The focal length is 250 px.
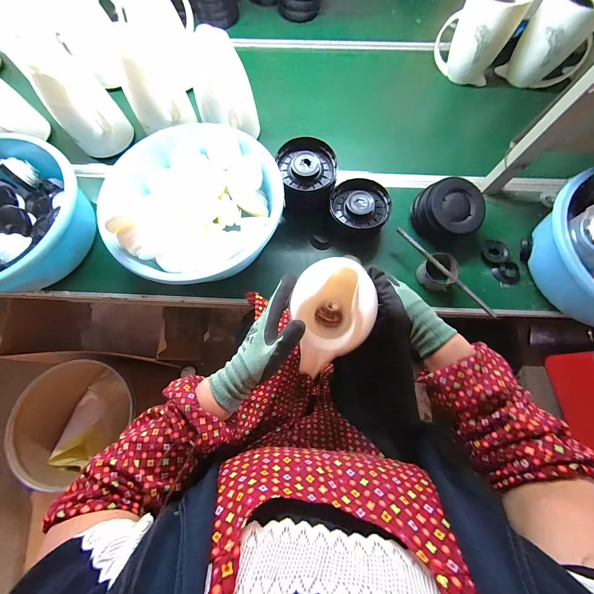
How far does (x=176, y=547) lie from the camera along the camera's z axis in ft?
0.674

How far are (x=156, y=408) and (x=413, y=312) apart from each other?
0.375 m

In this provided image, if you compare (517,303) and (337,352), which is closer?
(337,352)

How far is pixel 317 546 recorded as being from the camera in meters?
0.211

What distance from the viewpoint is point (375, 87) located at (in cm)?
93.4

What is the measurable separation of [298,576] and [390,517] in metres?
0.089

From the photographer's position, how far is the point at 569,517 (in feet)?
0.744

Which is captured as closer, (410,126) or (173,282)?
(173,282)

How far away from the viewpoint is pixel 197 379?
0.349m

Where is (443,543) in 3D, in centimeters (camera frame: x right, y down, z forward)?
(12.2, 20.4, 20.8)

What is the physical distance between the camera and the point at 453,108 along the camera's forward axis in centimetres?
94.6

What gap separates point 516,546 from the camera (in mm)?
209

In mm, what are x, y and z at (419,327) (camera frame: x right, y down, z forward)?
(181, 46, 372)

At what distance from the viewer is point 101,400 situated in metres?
1.011

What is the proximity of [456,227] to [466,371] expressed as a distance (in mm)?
397

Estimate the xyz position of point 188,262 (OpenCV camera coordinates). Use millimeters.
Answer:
(-225, -71, 521)

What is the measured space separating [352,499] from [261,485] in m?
0.088

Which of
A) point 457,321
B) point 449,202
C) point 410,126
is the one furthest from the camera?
point 410,126

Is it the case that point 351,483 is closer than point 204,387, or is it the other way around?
point 351,483

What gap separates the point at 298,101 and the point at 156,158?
0.547 meters

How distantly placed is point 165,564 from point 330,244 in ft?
1.952

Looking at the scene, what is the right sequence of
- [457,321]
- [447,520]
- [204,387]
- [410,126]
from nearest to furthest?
[447,520] → [204,387] → [457,321] → [410,126]

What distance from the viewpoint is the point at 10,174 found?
55.0 centimetres
